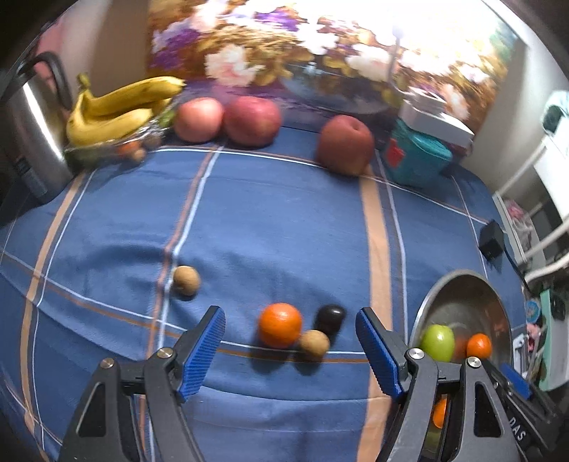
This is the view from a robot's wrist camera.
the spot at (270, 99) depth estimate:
274 mm
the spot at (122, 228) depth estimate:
195 mm
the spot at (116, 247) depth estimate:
183 mm
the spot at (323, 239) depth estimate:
223 mm
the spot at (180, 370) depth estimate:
64 mm
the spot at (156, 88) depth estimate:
183 mm
